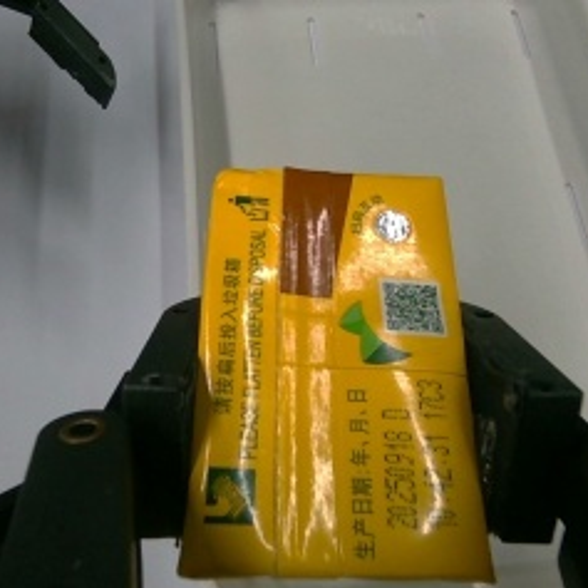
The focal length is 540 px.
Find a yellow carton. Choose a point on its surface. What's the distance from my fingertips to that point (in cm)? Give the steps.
Where the fingertips would meet: pixel (315, 329), depth ≈ 11.2 cm
Yellow carton: pixel (336, 492), depth ≈ 6.8 cm
Forward = object depth - fingertip depth = 6.8 - 11.2 = -4.4 cm
Right of the fingertips ≈ -0.1 cm
Down from the fingertips ≈ 1.8 cm
Total distance = √(forward² + right² + down²) = √((-4.4)² + (-0.1)² + 1.8²) = 4.8 cm
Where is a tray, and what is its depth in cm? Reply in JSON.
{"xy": [457, 90], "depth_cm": 29.0}
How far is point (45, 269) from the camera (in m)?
0.254
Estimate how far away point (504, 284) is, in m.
0.251
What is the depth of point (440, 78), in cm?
29.3
